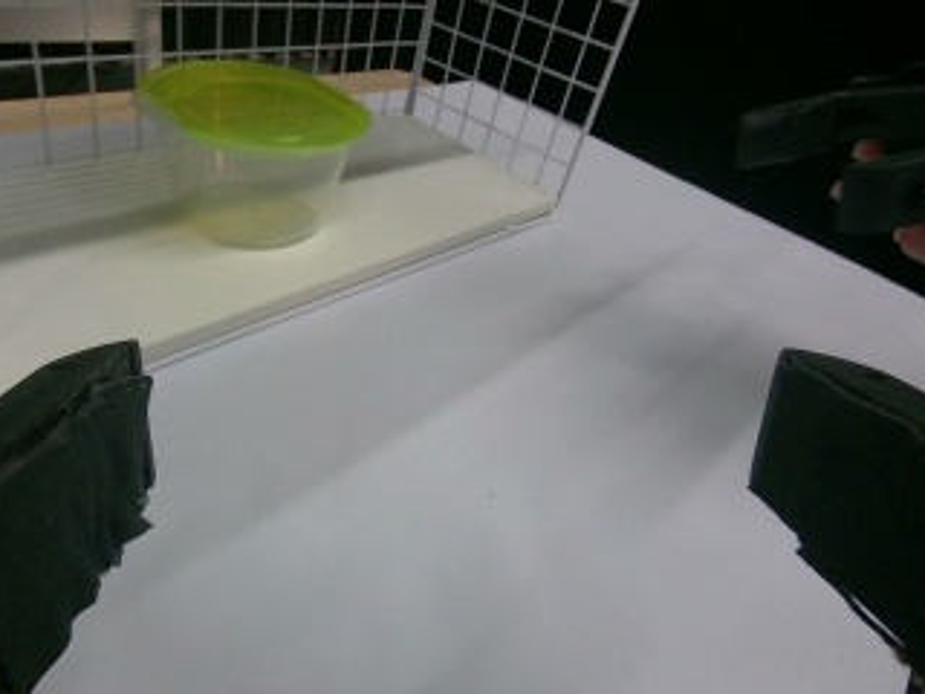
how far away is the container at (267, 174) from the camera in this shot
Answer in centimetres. ~28.4 centimetres
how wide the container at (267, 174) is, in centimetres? ~9.4 centimetres
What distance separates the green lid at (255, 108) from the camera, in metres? ~0.317 metres
